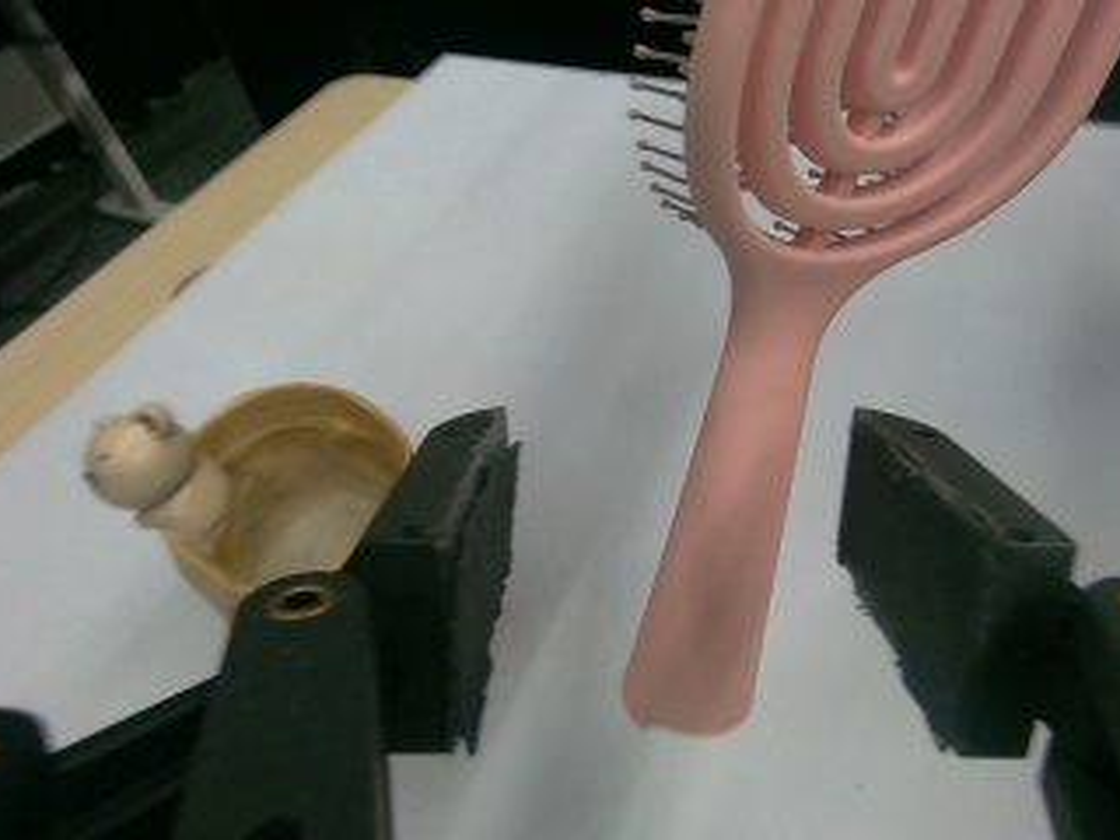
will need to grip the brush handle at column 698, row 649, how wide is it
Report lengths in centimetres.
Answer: 1.8 centimetres
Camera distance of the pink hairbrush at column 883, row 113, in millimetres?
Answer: 112 millimetres
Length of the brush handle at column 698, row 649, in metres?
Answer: 0.081 metres
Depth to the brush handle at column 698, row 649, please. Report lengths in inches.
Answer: 5.3 inches
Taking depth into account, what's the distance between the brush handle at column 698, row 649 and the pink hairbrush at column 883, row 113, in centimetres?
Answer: 9.3 centimetres
